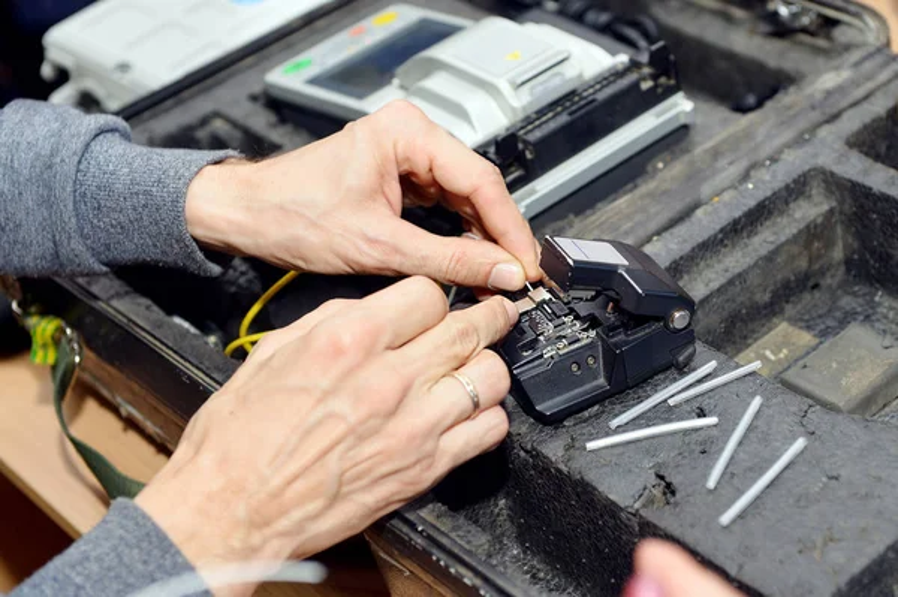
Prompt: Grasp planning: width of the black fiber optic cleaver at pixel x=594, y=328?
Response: 7.5 centimeters

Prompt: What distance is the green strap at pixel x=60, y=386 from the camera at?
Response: 91.0 centimeters

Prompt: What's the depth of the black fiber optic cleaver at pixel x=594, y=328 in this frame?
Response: 75.0 centimeters

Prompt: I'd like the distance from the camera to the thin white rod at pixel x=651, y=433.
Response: 72.0 centimeters

